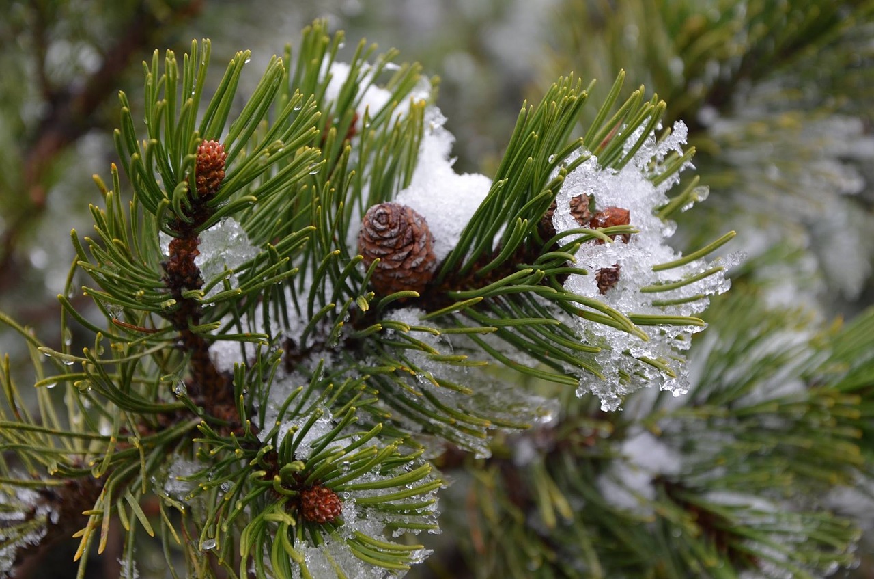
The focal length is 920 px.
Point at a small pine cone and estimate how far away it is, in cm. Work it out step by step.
Position in the image: (397, 249)
Endpoints: (381, 203), (414, 290)
Apparent span = √((414 - 381)² + (290 - 203)²) = 93 px
Actual span ≈ 3.2 cm
Distance from the camera = focal length × actual span / apparent span = 920 × 3.2 / 93 = 31.7 cm
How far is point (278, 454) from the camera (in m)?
0.30
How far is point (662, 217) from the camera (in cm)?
32.6
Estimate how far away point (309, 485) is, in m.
0.30
